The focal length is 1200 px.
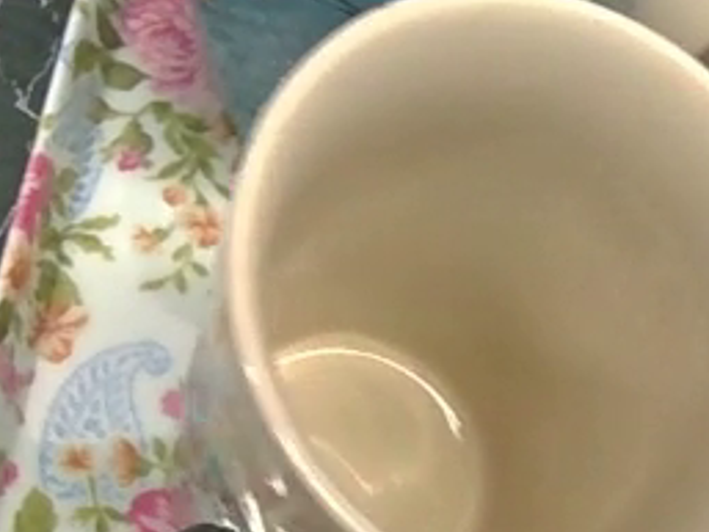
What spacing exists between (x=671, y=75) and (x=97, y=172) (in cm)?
16.2

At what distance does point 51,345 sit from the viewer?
0.28 m

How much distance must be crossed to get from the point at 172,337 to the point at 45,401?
0.03 meters

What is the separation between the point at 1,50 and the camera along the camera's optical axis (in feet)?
1.01

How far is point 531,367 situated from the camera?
22.2 centimetres

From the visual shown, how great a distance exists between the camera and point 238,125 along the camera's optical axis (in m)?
0.30

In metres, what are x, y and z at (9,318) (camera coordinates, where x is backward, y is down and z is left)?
(-0.273, 0.012, 0.070)

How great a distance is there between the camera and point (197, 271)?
0.976 ft

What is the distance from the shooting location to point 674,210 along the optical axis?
0.18 m

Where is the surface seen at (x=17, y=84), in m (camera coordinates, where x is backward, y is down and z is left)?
(-0.308, -0.041, 0.075)

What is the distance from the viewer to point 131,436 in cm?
28.0

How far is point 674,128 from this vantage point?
179 mm

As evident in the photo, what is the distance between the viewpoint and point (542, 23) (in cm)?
17.6

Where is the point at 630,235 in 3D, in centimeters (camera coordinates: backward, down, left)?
(-19.3, -0.5, -4.5)
